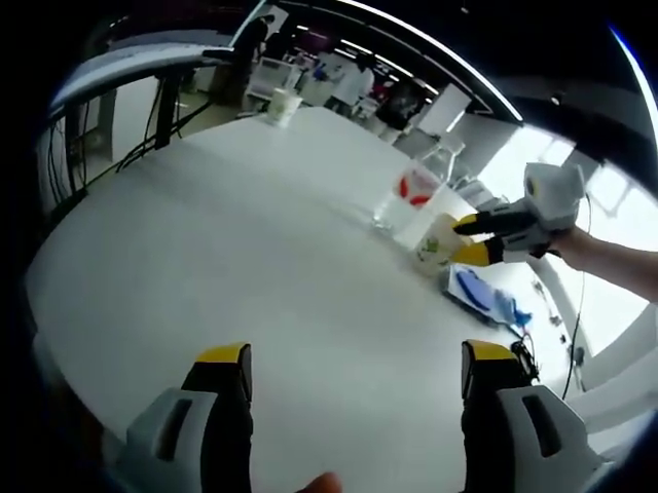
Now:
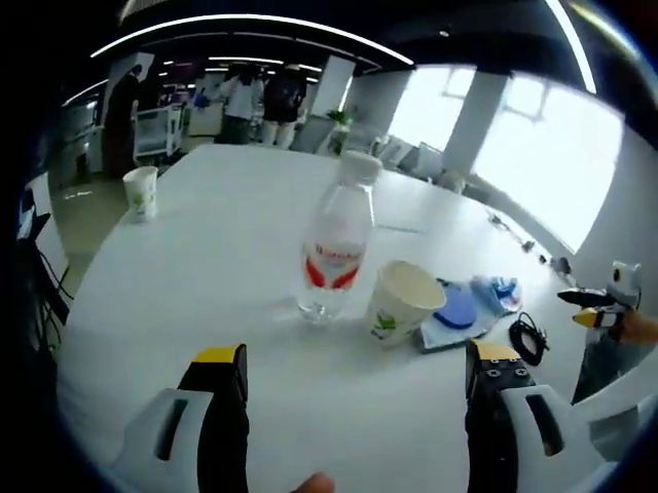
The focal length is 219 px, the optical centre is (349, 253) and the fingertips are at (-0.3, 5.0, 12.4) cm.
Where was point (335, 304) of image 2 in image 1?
[399, 226]
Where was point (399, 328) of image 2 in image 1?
[439, 253]
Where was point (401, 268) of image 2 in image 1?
[454, 222]
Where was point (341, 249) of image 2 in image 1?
[427, 178]
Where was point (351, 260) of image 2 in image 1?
[429, 188]
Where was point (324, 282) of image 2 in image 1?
[407, 194]
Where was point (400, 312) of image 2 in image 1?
[445, 237]
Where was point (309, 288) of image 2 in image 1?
[395, 195]
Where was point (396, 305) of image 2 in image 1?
[443, 232]
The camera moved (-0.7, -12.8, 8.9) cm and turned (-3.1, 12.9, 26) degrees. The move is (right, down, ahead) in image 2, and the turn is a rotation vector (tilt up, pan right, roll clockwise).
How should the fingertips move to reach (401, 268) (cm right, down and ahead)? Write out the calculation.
In image 1: (454, 222)
Lens distortion: too large to triangulate
Depth by eye ≈ 23.2 cm
Right of the camera = (x - centre x) * depth / focal length = (401 - 349) * 23.2 / 219 = 5.5 cm
Down from the camera = (y - centre y) * depth / focal length = (268 - 253) * 23.2 / 219 = 1.6 cm
Offset = (right, down, depth) - fingertips = (5.5, 1.6, 23.2) - (-0.3, 5.0, 12.4) = (5.8, -3.4, 10.8) cm
Between the fingers? no
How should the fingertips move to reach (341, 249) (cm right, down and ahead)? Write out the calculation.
In image 1: (427, 178)
Lens distortion: too large to triangulate
Depth by eye ≈ 16.9 cm
Right of the camera = (x - centre x) * depth / focal length = (341 - 349) * 16.9 / 219 = -0.6 cm
Down from the camera = (y - centre y) * depth / focal length = (249 - 253) * 16.9 / 219 = -0.3 cm
Offset = (right, down, depth) - fingertips = (-0.6, -0.3, 16.9) - (-0.3, 5.0, 12.4) = (-0.3, -5.3, 4.5) cm
Between the fingers? no
